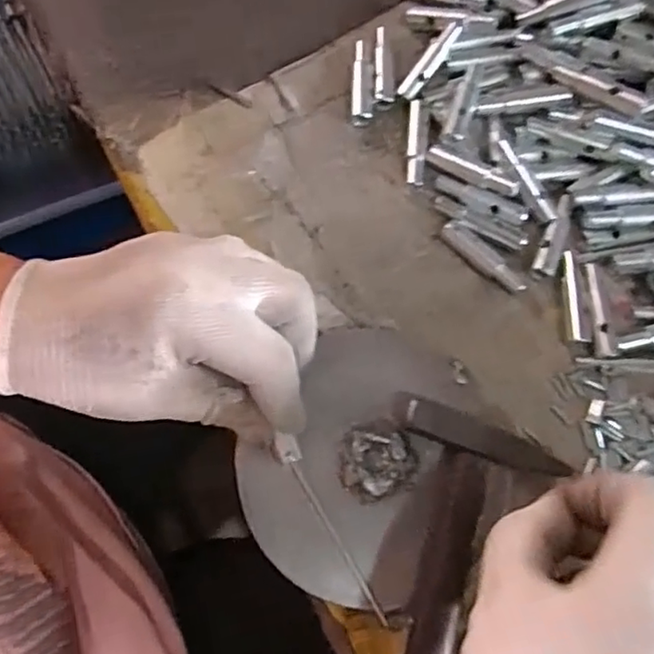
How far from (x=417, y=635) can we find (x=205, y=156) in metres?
0.259

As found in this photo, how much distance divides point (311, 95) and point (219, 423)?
193 millimetres

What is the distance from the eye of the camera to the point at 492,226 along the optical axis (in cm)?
33.7

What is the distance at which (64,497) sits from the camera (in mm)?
350

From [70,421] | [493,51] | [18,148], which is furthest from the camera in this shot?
[18,148]

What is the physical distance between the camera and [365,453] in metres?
0.293

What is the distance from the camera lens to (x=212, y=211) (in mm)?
335

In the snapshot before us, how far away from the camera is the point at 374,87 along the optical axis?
349 mm

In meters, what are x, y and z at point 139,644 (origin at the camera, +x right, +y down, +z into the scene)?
(-0.098, 0.166, 0.328)

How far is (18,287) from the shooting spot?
0.813 ft

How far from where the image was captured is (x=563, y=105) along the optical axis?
13.52 inches

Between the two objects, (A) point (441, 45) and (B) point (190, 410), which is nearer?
(B) point (190, 410)

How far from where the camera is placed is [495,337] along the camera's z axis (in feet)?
1.104

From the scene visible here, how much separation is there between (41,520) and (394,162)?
0.266 metres

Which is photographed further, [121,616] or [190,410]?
[121,616]

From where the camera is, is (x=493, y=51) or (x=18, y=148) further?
(x=18, y=148)

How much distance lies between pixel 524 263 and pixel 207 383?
18.2 cm

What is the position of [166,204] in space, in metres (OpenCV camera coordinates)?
(-0.086, -0.066, 0.331)

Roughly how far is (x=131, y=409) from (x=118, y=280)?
0.054 metres

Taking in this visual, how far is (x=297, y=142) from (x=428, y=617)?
248mm

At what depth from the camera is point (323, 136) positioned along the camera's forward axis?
0.347m

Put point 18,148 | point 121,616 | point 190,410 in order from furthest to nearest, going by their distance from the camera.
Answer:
point 18,148 > point 121,616 > point 190,410

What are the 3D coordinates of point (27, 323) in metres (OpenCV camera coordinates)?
(-0.117, -0.002, 0.241)
